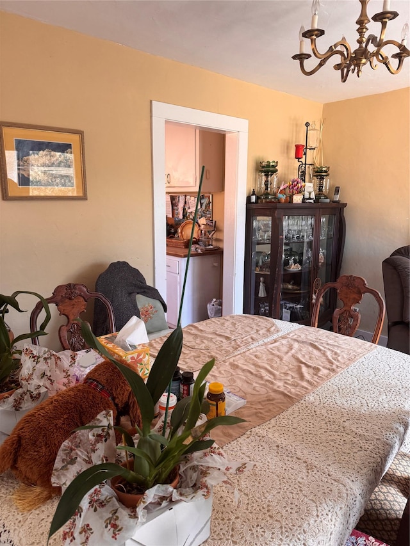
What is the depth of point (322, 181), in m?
3.59
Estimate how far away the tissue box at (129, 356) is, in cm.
110.6
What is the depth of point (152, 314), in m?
2.38
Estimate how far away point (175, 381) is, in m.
1.06
